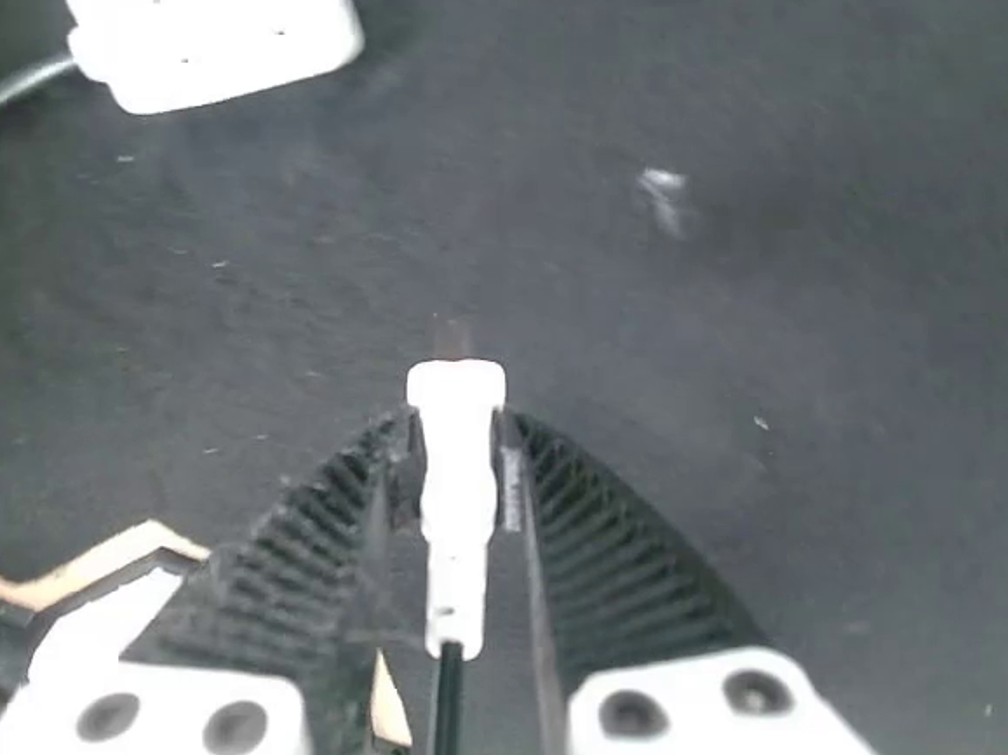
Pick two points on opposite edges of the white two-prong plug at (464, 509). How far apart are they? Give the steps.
Actual span ≈ 1.2 cm
Edges: (420, 509), (498, 509)
Span in the image = 498 − 420 = 78 px
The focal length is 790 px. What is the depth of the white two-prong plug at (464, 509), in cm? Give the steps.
Depth = focal length × actual span ÷ span in the image = 790 × 1.2 ÷ 78 = 12.2 cm
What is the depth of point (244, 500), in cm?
23.4
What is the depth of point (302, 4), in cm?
15.9
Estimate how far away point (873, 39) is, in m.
0.173
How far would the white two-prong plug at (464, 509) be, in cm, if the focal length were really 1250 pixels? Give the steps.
Depth = focal length × actual span ÷ span in the image = 1250 × 1.2 ÷ 78 = 19.2 cm
